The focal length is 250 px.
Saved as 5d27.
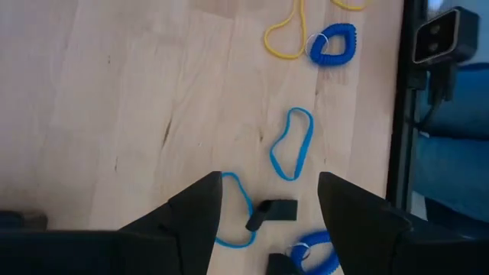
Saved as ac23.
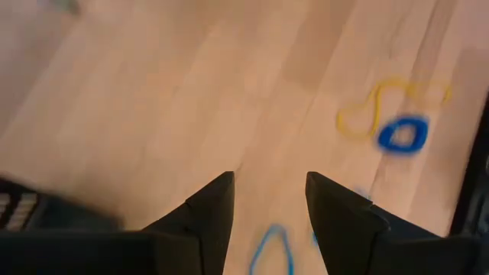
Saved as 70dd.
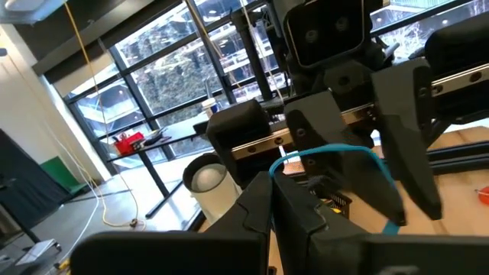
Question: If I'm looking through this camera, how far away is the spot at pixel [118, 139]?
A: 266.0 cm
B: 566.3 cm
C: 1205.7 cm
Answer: A

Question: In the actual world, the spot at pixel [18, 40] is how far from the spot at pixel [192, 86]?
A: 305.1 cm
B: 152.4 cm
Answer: A

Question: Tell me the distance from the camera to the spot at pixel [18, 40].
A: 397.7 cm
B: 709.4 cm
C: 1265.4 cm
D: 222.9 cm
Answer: A

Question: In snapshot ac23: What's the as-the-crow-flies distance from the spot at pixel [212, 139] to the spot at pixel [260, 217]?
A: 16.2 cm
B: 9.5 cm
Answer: B

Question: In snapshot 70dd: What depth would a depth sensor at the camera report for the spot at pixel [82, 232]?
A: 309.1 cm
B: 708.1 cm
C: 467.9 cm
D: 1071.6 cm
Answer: A

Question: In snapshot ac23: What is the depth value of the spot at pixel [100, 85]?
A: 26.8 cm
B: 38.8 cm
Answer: A

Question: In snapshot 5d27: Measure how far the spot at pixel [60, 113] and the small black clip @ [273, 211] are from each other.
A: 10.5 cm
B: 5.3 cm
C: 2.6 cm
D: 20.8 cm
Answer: D

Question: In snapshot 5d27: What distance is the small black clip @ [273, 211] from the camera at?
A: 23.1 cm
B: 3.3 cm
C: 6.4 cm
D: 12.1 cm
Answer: A

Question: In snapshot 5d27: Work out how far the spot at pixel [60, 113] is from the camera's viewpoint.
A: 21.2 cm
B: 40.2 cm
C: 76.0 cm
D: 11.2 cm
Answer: A

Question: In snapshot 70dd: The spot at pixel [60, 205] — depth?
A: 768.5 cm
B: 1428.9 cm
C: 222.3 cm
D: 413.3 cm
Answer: D

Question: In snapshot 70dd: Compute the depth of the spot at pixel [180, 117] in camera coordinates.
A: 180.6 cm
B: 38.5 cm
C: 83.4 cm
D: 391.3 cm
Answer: D

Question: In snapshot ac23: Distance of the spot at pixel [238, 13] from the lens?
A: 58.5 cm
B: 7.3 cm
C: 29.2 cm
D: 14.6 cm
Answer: C

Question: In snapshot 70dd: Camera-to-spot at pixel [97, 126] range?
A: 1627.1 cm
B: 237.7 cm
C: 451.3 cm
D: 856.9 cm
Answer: C

